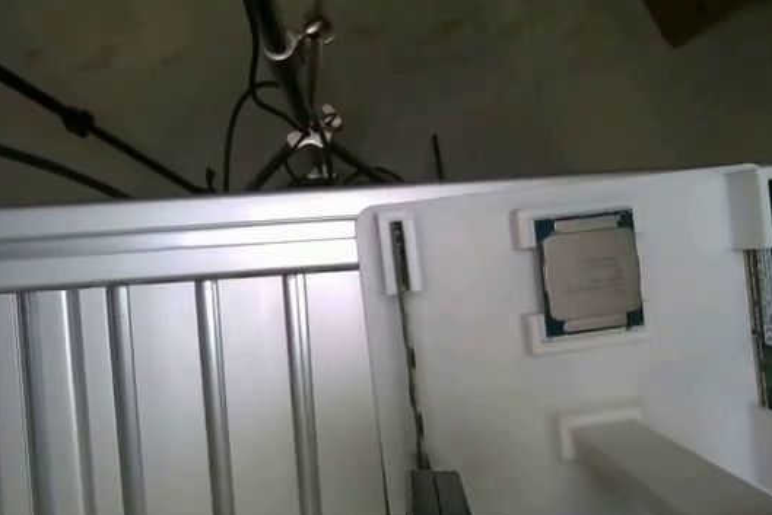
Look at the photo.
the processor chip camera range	251mm
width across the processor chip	44mm
